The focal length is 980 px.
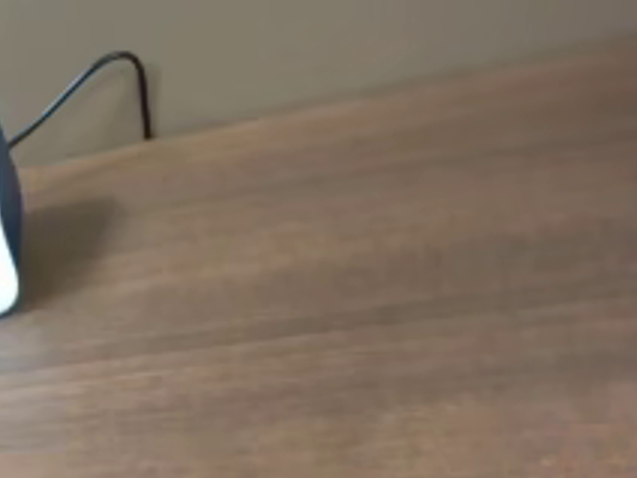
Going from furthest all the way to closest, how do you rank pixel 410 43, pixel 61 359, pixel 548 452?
pixel 410 43 > pixel 61 359 > pixel 548 452

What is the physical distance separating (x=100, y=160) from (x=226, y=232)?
0.146 m

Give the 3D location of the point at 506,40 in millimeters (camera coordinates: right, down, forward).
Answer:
(106, -118, 617)

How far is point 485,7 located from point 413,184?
5.60 inches

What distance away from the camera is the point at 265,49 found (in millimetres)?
611

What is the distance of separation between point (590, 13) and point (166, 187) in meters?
0.263

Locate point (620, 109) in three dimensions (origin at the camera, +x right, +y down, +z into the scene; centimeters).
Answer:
(14.7, -6.7, 54.8)

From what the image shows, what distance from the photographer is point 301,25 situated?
603 mm

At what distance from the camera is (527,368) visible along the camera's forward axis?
15.55 inches

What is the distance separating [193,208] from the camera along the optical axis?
546mm

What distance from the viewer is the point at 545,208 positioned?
19.07 inches

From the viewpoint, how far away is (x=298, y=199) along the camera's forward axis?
1.741ft

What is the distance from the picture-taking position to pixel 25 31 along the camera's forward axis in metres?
0.593

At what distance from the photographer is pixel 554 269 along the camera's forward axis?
443 millimetres

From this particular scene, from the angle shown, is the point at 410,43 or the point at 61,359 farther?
the point at 410,43

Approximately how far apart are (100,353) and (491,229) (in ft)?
0.610

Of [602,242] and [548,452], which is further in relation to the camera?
[602,242]

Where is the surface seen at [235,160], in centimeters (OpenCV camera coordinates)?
(-5.0, -4.6, 58.3)

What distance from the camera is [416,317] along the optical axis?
0.432 meters

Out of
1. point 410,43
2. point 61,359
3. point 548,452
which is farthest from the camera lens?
point 410,43

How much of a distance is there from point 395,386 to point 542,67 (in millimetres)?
279

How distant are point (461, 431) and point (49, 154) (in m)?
0.373
